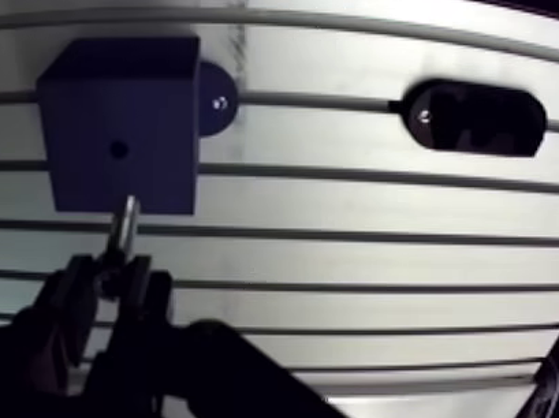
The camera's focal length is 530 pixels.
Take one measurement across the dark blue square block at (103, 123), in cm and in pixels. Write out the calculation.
True span ≈ 7.5 cm
Edge pixels: (42, 123), (196, 125)
Span in the image = √((196 − 42)² + (125 − 123)²) = 154 px
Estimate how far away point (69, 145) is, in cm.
25.0
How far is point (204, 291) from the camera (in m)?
0.399
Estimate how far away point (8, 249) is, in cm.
38.3
